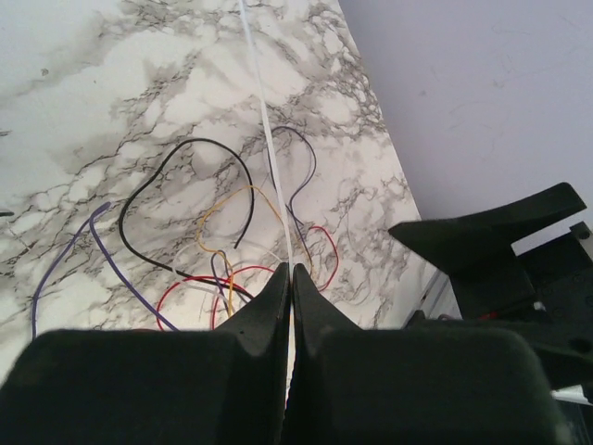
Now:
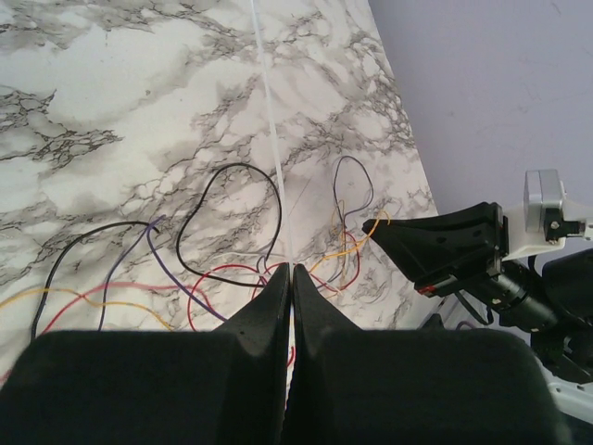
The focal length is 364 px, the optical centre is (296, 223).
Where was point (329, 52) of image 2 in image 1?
[285, 26]
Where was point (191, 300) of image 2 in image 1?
hidden
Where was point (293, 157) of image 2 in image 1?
[247, 147]
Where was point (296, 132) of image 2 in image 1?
[249, 118]
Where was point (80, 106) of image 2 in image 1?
out of view
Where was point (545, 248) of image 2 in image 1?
moved
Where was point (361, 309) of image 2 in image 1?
hidden
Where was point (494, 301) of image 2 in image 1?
moved
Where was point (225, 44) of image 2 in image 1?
[153, 13]
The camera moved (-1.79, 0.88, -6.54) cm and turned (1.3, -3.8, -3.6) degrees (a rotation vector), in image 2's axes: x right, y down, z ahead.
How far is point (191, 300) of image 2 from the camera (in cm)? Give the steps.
Match in image 1: hidden, so can't triangulate
Estimated depth ≈ 33.4 cm
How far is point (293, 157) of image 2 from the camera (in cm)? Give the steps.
Match in image 1: (247, 147)
Lens distortion: small
With the camera's turn undone = (247, 147) rotated by (-1.3, 3.8, 3.6) degrees = (276, 154)
Shift in x = 276 - 293 = -17 px
Pixels from centre = 276 - 296 = -20 px
Depth = (focal length × move right - pixels from centre × move ahead) / shift = (364 × (-1.79) - (-20) × (-6.54)) / (-17) = (-651.56 - 130.8) / (-17) = -782.36 / (-17) = 46.0 cm
